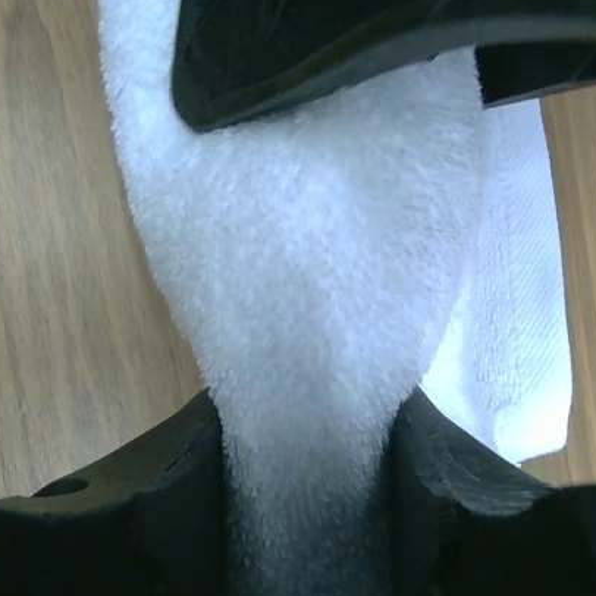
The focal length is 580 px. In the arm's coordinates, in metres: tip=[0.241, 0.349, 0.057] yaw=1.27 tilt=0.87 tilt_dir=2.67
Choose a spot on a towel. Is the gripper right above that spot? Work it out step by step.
Towel: pixel (351, 248)
Going straight down, the gripper lands at: (315, 378)
Error right in the picture ≈ 0.001 m
Error up in the picture ≈ 0.031 m
Picture right, in the arm's axes = (cos(yaw), sin(yaw)) = (cos(1.27), sin(1.27)) = (0.296, 0.955)
Picture up, in the arm's axes = (-sin(yaw), cos(yaw)) = (-0.955, 0.296)
Move = error right * picture right + error up * picture up = 0.001 * (0.296, 0.955) + 0.031 * (-0.955, 0.296) = (-0.029, 0.010) m
New position = tip + move = (0.241, 0.349) + (-0.029, 0.010) = (0.212, 0.359) m
Distance to move = sqrt((-0.029)^2 + 0.010^2) = 0.031 m
Lined up (within 0.02 m)? 0.031 >= 0.02, so no
